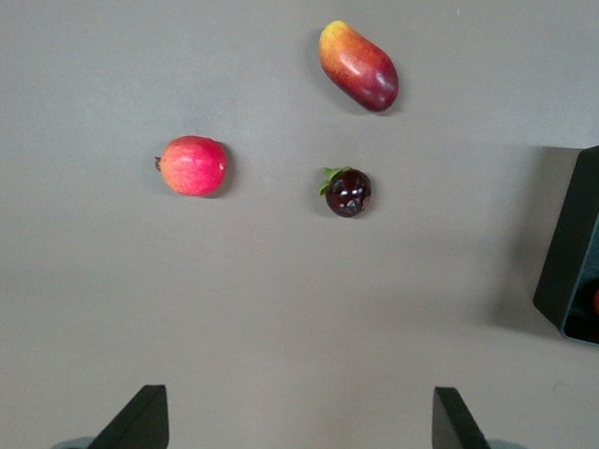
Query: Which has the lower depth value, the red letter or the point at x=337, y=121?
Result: Not visible
Query: What distance is the point at x=22, y=141 from the camera at?
Result: 635 mm
Query: Find the box. Give the pixel, then the depth in mm.
Result: x=580, y=235, 507 mm
Query: So how far away from us is the point at x=583, y=396 in this picture?
Result: 609 mm
